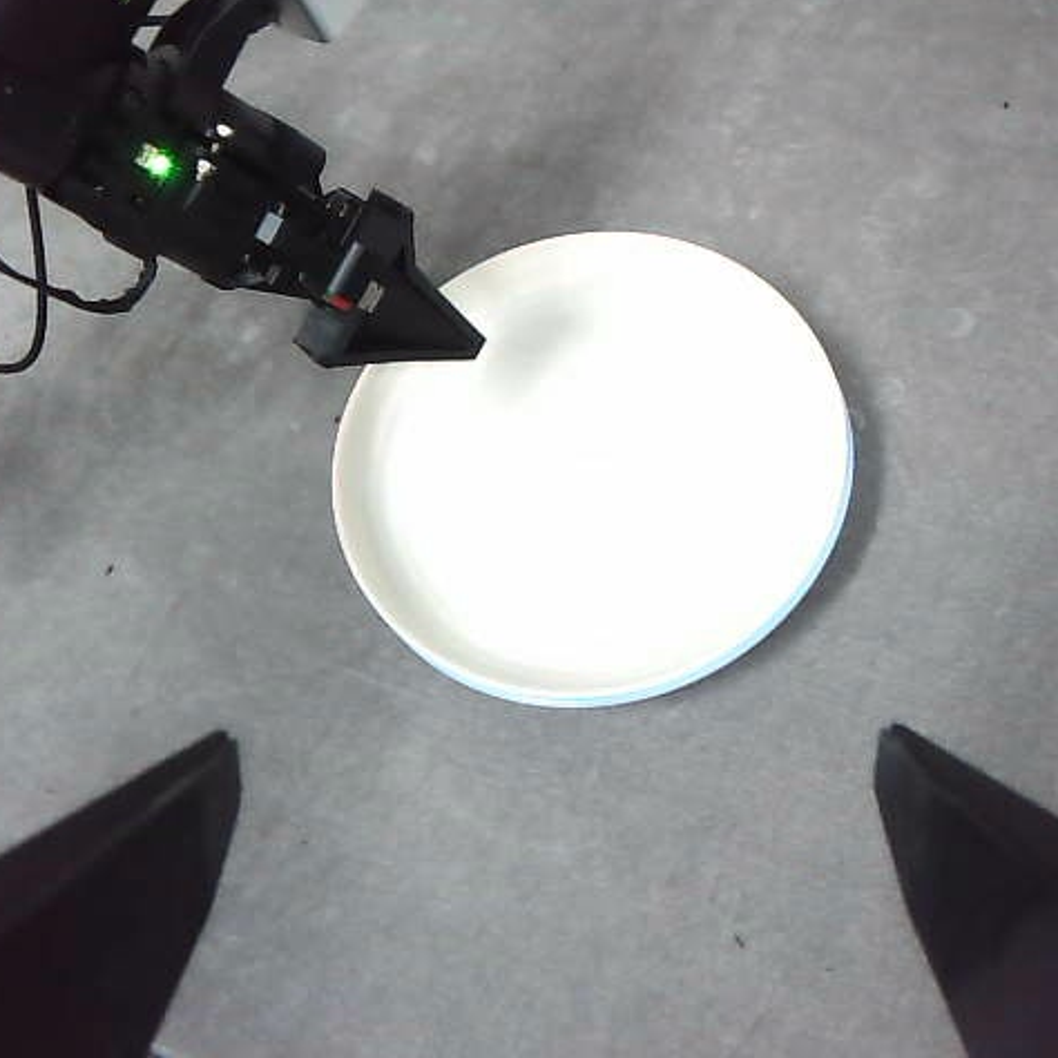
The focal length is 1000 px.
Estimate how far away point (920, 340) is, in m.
0.42
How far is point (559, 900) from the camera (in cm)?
34.4
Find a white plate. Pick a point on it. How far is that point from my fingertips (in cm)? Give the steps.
Where the fingertips would meet: pixel (566, 761), depth: about 12.3 cm
White plate: pixel (581, 512), depth: about 40.9 cm
Forward = object depth - fingertip depth = 40.9 - 12.3 = 28.6 cm
Right of the fingertips: about 0.9 cm
Down from the fingertips: about -3.3 cm
Distance = sqrt(forward^2 + right^2 + down^2) = sqrt(28.6^2 + 0.9^2 + (-3.3)^2) = 28.8 cm
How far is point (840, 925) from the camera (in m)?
0.32
